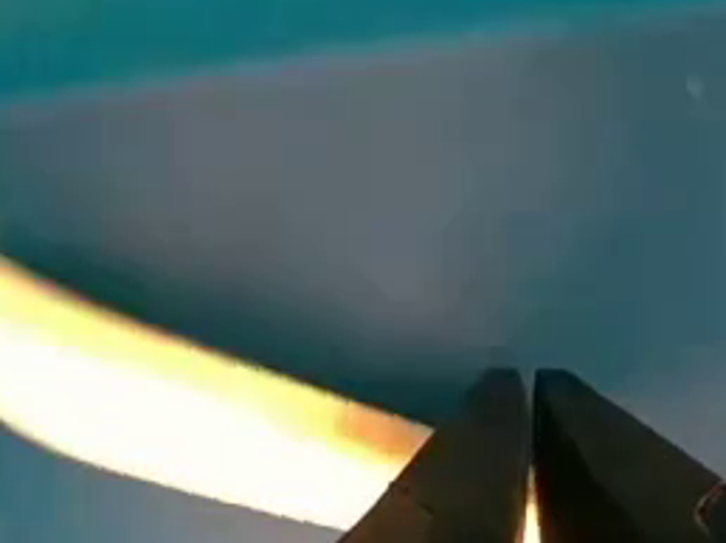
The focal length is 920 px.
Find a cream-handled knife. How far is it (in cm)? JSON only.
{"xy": [139, 403], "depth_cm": 12.8}
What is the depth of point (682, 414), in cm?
12.3
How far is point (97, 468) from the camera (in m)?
0.14
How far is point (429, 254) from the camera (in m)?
0.13
